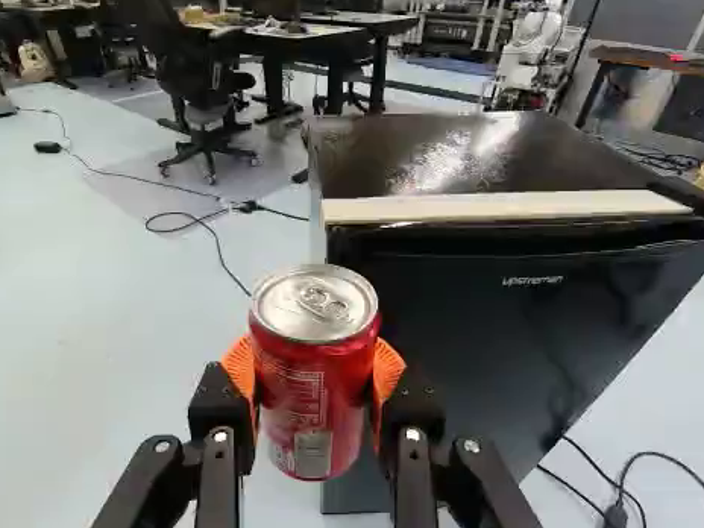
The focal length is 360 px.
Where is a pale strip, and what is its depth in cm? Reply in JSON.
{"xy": [506, 205], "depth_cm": 41.5}
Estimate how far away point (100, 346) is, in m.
1.27
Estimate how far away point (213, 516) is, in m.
0.10
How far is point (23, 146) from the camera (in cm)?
277.0
